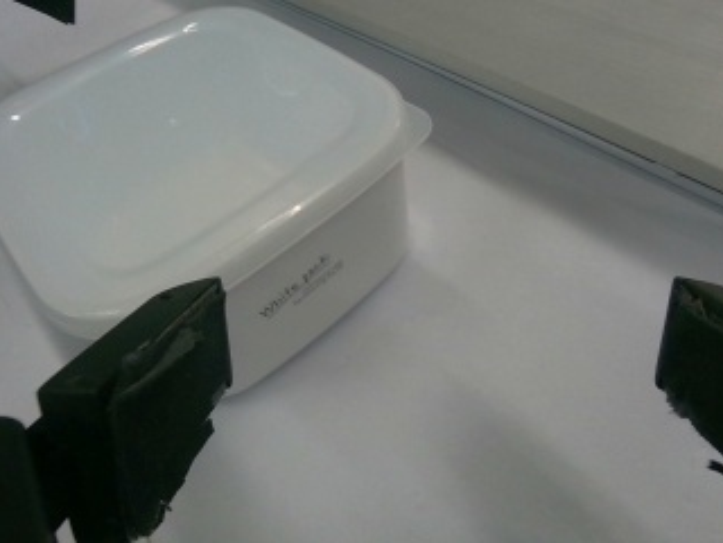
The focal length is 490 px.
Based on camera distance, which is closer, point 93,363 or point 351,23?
point 93,363

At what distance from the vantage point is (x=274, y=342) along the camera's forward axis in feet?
0.511

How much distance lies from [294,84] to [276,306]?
0.238 feet

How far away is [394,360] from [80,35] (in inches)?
12.88

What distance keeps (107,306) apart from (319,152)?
0.212 feet

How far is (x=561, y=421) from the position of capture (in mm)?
145

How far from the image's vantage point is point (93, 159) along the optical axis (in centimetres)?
15.9

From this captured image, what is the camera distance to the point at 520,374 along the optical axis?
0.156m

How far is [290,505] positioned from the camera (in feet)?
0.481

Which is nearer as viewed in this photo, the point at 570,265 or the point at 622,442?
the point at 622,442

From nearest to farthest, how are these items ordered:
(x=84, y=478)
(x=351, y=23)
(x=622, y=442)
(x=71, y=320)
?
1. (x=84, y=478)
2. (x=71, y=320)
3. (x=622, y=442)
4. (x=351, y=23)

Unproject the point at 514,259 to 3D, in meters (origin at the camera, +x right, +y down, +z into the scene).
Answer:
(0.058, -0.005, 0.182)

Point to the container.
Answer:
(195,170)

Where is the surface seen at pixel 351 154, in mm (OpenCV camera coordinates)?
(-2, -32, 134)

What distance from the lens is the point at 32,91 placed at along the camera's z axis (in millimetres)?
177

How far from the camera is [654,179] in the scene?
0.192m

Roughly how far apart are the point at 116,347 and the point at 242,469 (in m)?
0.100

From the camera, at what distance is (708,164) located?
0.175m
